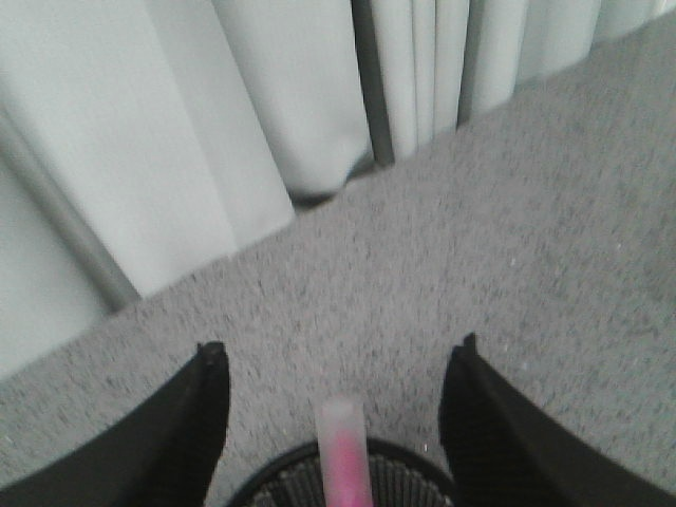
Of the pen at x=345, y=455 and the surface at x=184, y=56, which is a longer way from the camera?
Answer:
The surface at x=184, y=56
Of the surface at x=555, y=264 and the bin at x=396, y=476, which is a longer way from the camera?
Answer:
The surface at x=555, y=264
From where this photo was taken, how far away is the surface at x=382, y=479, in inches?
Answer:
6.7 in
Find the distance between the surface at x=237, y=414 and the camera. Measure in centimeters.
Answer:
28.5 cm
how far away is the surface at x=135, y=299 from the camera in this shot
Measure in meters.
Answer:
0.357 m
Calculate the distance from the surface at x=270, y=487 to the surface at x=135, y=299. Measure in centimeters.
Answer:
22.6 cm
